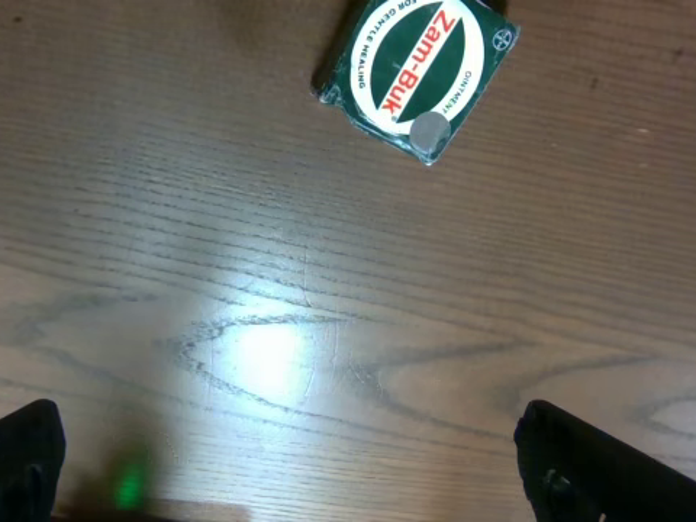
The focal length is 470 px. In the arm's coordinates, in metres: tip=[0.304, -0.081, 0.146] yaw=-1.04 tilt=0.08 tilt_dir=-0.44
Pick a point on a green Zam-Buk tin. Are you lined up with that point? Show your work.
Green Zam-Buk tin: pixel (406, 74)
Where the gripper would land: (266, 203)
Gap right in the picture ≈ 0.057 m
Gap up in the picture ≈ 0.063 m
Picture right, in the arm's axes = (cos(yaw), sin(yaw)) = (cos(-1.04), sin(-1.04)) = (0.506, -0.862)
Picture up, in the arm's axes = (-sin(yaw), cos(yaw)) = (0.862, 0.506)
Move = gap right × picture right + gap up × picture up = 0.057 × (0.506, -0.862) + 0.063 × (0.862, 0.506) = (0.083, -0.017) m
New position = tip + move = (0.304, -0.081) + (0.083, -0.017) = (0.387, -0.098) m
Distance to move = √(0.083² + (-0.017)²) = 0.085 m
Lined up (within 0.02 m)? 0.085 ≥ 0.02, so no
